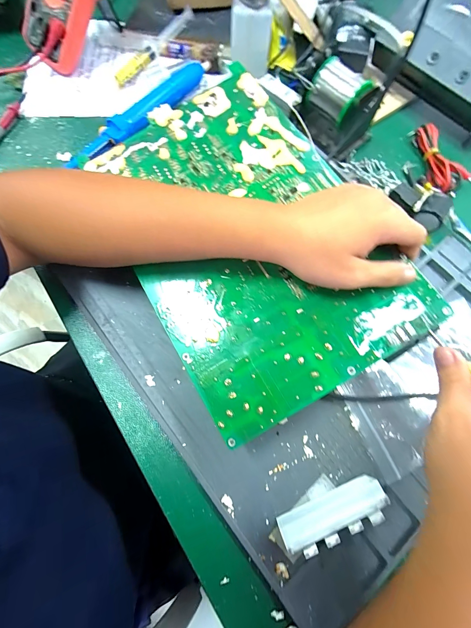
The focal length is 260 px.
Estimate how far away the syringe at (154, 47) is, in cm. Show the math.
Opposite edges: (116, 83), (193, 13)
Actual size ≈ 15.3 cm
Size in pixels = √((193 - 116)² + (83 - 13)²) = 104 px
Depth = focal length · actual size / size in pixels = 260 · 15.3 / 104 = 38.2 cm
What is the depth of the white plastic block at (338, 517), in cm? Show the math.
Opposite edges: (282, 541), (384, 490)
Actual size ≈ 9.5 cm
Size in pixels = √((384 - 282)² + (541 - 490)²) = 114 px
Depth = focal length · actual size / size in pixels = 260 · 9.5 / 114 = 21.7 cm
